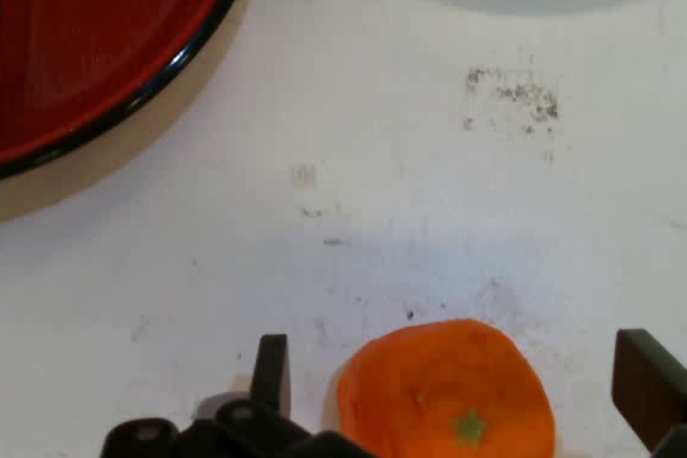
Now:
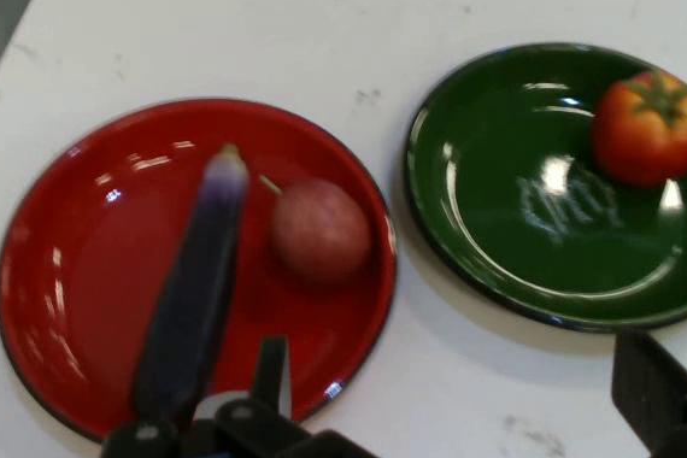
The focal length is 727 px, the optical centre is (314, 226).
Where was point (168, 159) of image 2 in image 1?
out of view
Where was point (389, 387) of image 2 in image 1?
[287, 52]
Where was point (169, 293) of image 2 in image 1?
out of view
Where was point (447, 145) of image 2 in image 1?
out of view
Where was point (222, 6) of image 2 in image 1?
out of view
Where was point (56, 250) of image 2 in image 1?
out of view
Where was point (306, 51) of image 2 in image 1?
out of view
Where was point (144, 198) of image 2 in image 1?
out of view
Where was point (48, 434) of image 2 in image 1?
out of view
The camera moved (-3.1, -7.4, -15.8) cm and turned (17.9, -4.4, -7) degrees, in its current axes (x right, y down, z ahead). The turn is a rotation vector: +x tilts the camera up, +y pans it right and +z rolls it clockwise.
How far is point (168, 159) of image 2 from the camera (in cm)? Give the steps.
In image 1: out of view, so can't triangulate
Depth by eye ~ 51.6 cm
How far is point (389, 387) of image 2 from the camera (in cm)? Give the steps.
In image 1: (287, 52)
Lens distortion: small
With the camera's turn undone = (287, 52) rotated by (-17.9, 4.4, 7) degrees = (350, 283)
Disparity in y = 283 - 387 = -104 px
Pixels from centre = 283 - 226 = 57 px
Depth = (focal length * move down - pixels from centre * move ahead) / disparity = (727 * (-7.4) - 57 * (-15.8)) / (-104) = (-5379.8 - (-900.6)) / (-104) = -4479.2 / (-104) = 43.1 cm
